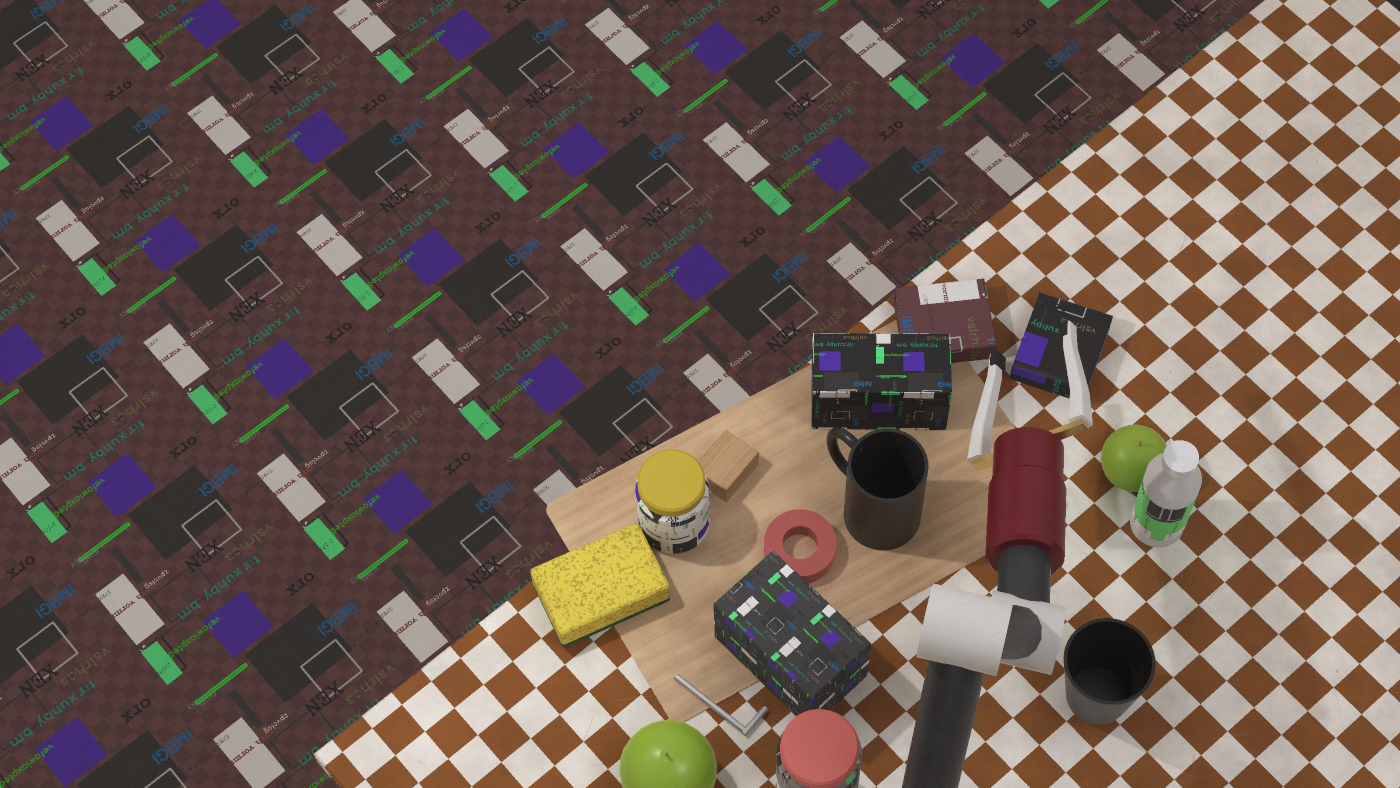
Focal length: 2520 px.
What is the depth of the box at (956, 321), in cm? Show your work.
True size ~ 8.7 cm
Edges: (898, 328), (991, 318)
Apparent size = sqrt((991 - 898)**2 + (328 - 318)**2) = 94 px
Depth = focal length * true size / apparent size = 2520 * 8.7 / 94 = 233.2 cm
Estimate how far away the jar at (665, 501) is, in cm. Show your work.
True size ~ 6.2 cm
Edges: (636, 503), (708, 500)
Apparent size = sqrt((708 - 636)**2 + (503 - 500)**2) = 72 px
Depth = focal length * true size / apparent size = 2520 * 6.2 / 72 = 217.0 cm
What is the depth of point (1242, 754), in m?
2.162
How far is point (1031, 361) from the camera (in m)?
2.302
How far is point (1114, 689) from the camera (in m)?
2.186
